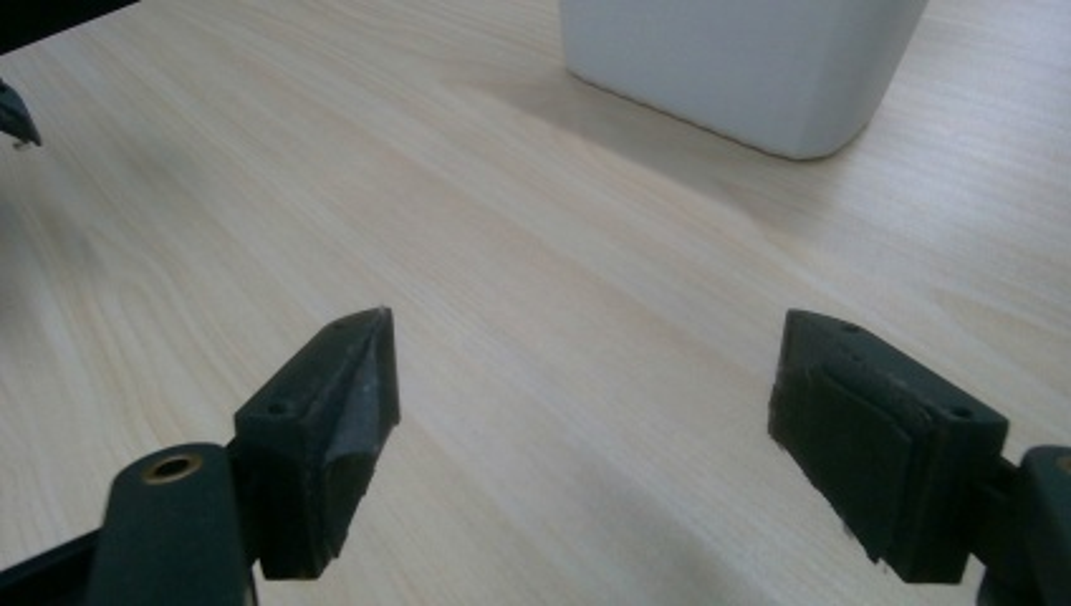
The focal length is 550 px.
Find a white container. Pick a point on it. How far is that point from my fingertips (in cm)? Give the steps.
Where the fingertips would meet: pixel (578, 334), depth: about 11.2 cm
White container: pixel (771, 69), depth: about 20.0 cm
Forward = object depth - fingertip depth = 20.0 - 11.2 = 8.8 cm
Right of the fingertips: about 7.8 cm
Down from the fingertips: about -9.2 cm
Straight-line distance = sqrt(forward^2 + right^2 + down^2) = sqrt(8.8^2 + 7.8^2 + (-9.2)^2) = 14.9 cm
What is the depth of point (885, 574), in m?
0.134
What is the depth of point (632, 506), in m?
0.149
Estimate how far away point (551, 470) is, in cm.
15.8
